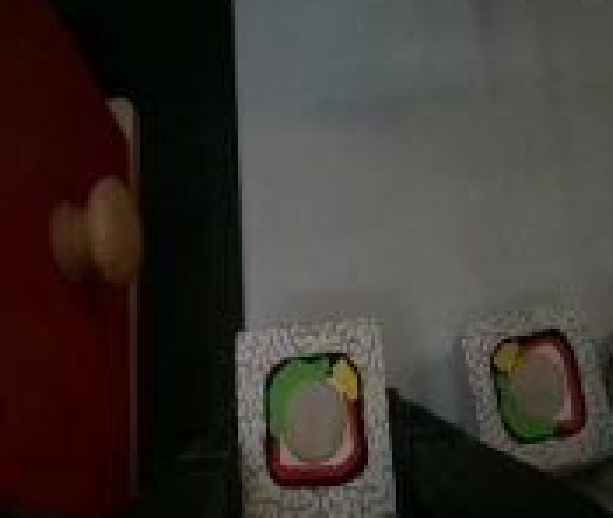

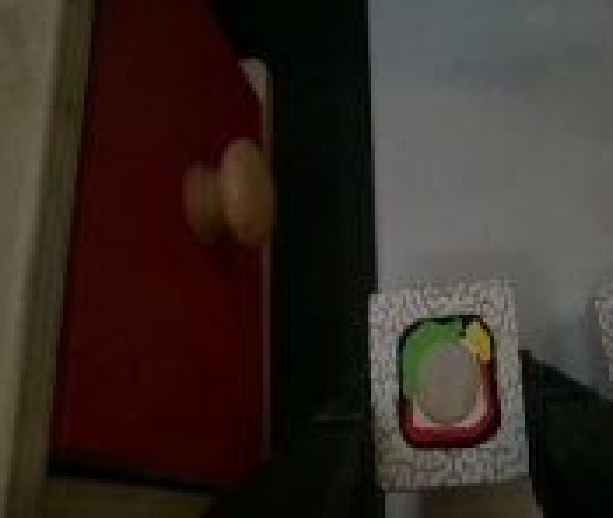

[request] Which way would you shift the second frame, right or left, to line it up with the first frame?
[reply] Left.
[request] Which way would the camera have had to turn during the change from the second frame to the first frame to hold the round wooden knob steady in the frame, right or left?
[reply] Left.
